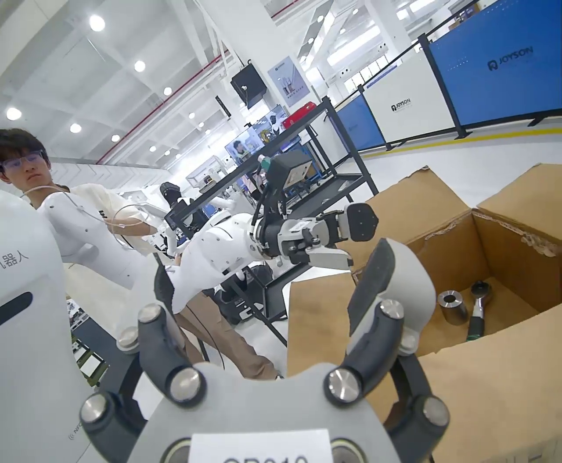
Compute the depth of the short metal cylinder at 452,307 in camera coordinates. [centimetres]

35.4

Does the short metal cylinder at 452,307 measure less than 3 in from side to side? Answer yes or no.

yes

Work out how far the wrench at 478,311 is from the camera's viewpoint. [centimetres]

34.4

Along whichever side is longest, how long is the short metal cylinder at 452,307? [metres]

0.062

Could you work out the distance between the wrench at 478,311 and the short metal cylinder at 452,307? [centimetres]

4.5

